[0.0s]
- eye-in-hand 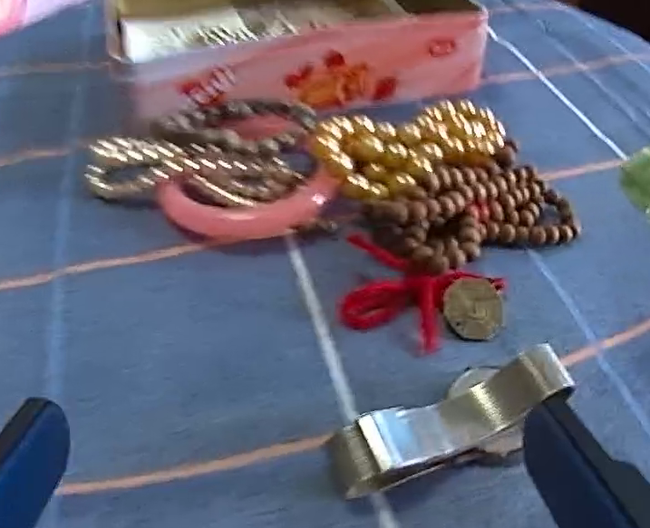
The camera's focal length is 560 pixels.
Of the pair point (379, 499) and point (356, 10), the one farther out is point (356, 10).
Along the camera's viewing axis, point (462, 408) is 14.7 centimeters out.
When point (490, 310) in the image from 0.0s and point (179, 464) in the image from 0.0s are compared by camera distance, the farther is point (490, 310) in the image from 0.0s.
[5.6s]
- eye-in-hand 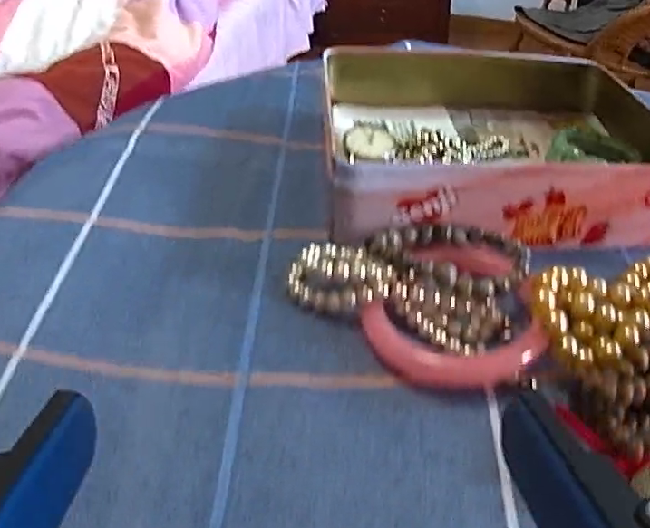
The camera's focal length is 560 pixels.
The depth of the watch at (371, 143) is 31.2 centimeters.
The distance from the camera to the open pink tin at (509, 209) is 24.1 centimeters.
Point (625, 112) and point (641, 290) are 16.0 centimeters apart.
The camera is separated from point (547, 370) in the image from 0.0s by 14.8 centimeters.
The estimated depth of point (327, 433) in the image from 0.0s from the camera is 15.8 centimeters.
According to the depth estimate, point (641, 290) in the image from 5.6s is 20.9 centimeters from the camera.
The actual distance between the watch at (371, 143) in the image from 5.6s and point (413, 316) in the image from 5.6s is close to 13.2 centimeters.
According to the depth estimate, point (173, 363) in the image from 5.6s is 20.3 centimeters from the camera.
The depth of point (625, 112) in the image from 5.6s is 31.1 centimeters.
